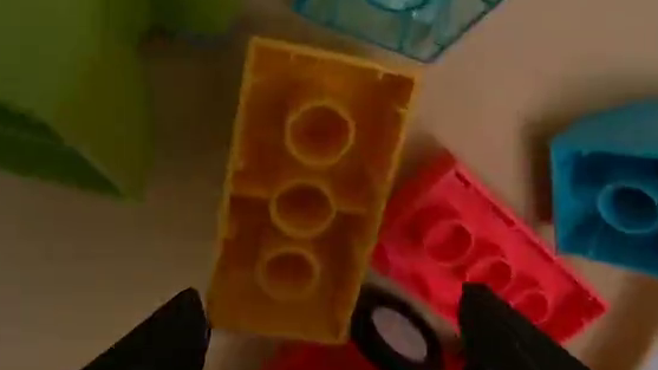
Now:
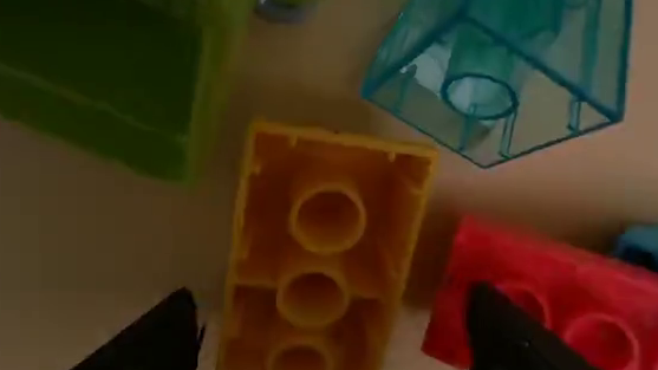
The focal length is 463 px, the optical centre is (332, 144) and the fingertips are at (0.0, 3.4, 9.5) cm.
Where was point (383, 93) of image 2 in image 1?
[311, 5]
